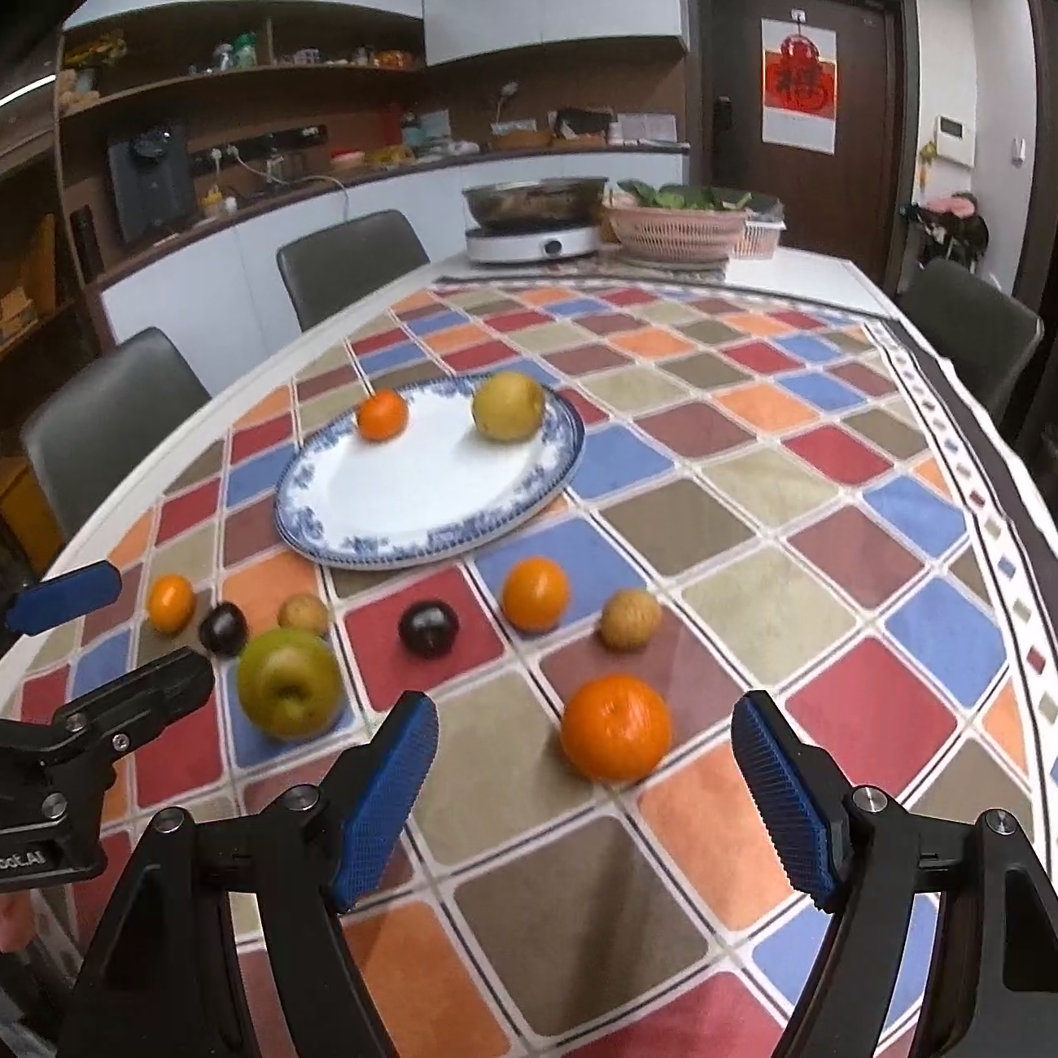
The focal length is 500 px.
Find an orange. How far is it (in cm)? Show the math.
Position in the image: (615, 732)
Edge pixels: (561, 727), (671, 727)
Apparent span = 671 - 561 = 110 px
Physical span ≈ 3.8 cm
Depth = focal length * physical span / apparent span = 500 * 3.8 / 110 = 17.3 cm
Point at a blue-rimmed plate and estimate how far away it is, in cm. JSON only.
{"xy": [439, 490], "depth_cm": 30.1}
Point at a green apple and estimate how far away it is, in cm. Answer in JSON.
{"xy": [290, 677], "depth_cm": 16.7}
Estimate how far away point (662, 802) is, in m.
0.170
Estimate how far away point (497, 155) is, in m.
1.465
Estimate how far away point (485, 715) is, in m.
0.198
